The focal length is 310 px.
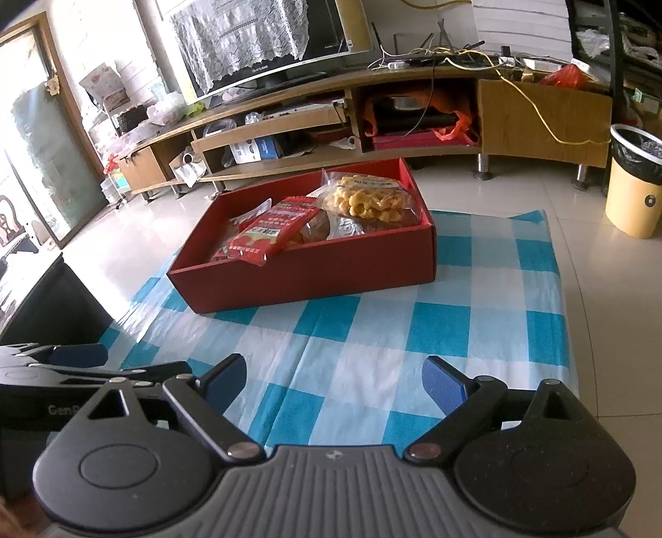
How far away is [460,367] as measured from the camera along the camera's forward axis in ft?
0.763

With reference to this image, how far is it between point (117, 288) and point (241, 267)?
1.130 m

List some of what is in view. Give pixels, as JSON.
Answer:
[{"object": "TV stand", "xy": [331, 123]}, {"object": "yellow bin", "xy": [633, 186]}]

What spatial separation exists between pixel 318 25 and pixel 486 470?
123.0 centimetres

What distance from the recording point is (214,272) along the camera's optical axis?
0.305 metres

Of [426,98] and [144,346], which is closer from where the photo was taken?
[144,346]

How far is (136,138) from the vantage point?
1.273m

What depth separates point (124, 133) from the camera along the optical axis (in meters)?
1.416

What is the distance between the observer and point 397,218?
0.306 meters

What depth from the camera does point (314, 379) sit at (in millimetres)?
259

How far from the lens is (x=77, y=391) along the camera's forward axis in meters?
0.086

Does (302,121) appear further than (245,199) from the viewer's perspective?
Yes

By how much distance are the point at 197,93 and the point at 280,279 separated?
4.400 feet

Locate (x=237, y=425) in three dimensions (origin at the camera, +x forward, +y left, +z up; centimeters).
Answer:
(24.2, 8.4, -12.1)

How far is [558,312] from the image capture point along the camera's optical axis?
9.33 inches

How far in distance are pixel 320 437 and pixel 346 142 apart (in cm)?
106.9

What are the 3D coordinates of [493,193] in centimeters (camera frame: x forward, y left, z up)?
(85.4, -50.9, 29.8)

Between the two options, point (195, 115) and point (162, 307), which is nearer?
point (162, 307)
